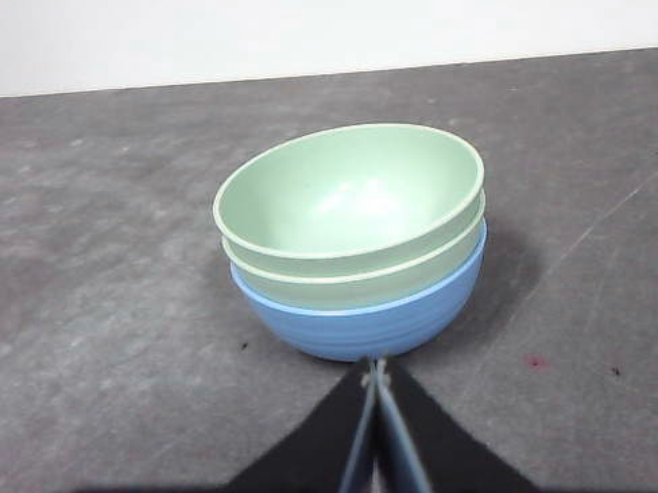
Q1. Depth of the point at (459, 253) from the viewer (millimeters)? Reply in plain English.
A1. The point at (459, 253) is at a depth of 276 millimeters.

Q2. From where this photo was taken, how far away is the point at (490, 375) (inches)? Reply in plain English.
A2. In this image, the depth of the point at (490, 375) is roughly 11.6 inches.

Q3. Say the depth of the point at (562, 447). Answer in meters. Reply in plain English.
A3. The range from the camera to the point at (562, 447) is 0.251 meters.

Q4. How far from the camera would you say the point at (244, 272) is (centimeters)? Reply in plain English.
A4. The distance from the camera to the point at (244, 272) is 28.5 centimeters.

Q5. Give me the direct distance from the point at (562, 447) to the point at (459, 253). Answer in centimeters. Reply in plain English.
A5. A string stretched from the point at (562, 447) to the point at (459, 253) would measure 9.4 centimeters.

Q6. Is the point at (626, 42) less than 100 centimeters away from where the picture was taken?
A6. yes

